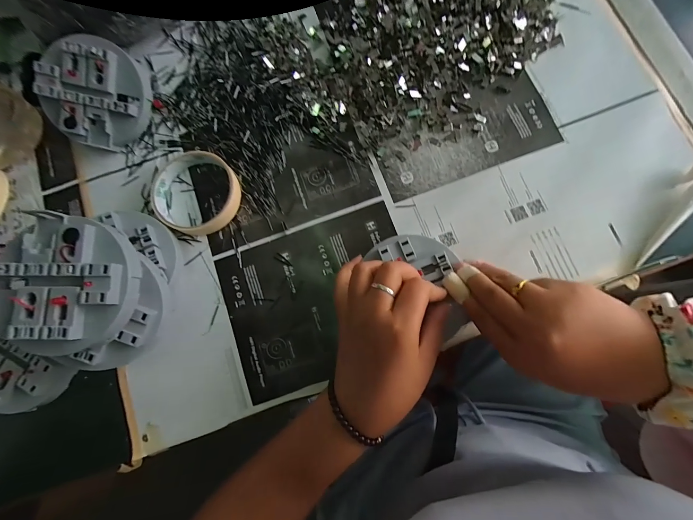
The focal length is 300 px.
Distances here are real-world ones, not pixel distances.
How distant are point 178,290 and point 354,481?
31.6 cm

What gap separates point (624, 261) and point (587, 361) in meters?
0.154

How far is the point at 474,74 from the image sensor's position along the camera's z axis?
31.8 cm

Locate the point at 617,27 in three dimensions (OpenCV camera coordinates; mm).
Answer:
(284, -244, 315)

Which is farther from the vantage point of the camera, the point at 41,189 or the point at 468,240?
the point at 41,189

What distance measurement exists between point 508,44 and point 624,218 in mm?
211

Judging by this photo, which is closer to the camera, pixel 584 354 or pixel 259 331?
pixel 584 354

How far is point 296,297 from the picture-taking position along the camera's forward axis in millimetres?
290

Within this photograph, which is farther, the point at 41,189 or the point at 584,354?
the point at 41,189

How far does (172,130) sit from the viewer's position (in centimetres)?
32.6

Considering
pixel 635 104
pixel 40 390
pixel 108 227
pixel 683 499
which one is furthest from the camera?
pixel 635 104

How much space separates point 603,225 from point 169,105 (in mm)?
462

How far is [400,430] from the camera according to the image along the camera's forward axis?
0.395 meters

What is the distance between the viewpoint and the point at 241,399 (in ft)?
0.908

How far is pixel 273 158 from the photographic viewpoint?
1.035 ft

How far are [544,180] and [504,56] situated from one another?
0.456 feet

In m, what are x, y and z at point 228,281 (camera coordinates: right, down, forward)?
(-0.117, 0.021, 0.296)

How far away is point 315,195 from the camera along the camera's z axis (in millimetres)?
309

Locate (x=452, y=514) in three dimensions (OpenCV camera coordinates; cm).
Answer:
(6.7, 15.9, 18.8)

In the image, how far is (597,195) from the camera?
11.37 inches

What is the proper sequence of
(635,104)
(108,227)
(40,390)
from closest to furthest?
(108,227)
(40,390)
(635,104)

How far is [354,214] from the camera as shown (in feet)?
0.996

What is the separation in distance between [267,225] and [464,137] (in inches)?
8.72
